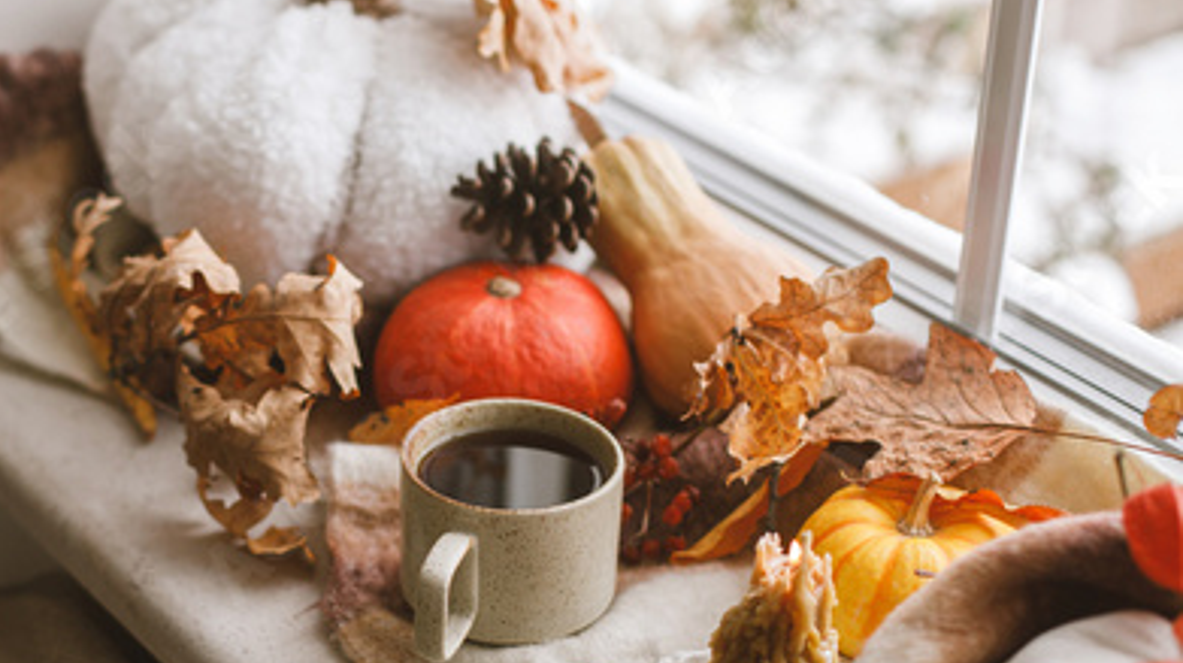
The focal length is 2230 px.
Prompt: From the orange pumpkin at pixel [506, 340], how far is the speckled ceramic mug at pixel [506, 540]?
Response: 13.8 cm

Prompt: the camera and the yellow squash at pixel [676, 261] more than 230 cm apart? Write 1 for yes and 0 for no.
Response: 0

Prompt: In this picture, how far from the camera is the surface at [996, 249]?
Response: 102.8 cm

Prompt: depth from camera for the speckled ceramic mug at pixel [506, 540]
Response: 93.6 cm

Prompt: The orange pumpkin at pixel [506, 340]: less than 210 cm from camera? Write 1 for yes and 0 for no.
Response: 1

Prompt: Judging from the image, how far is the yellow squash at pixel [676, 261] from the pine cone at pixel [530, 201]?
Response: 7.6 cm

Prompt: What distance separates the pine cone at pixel [530, 201] from the camera?
Response: 105.7 cm

Prompt: distance camera the surface at [518, 149]
Response: 106.2 cm

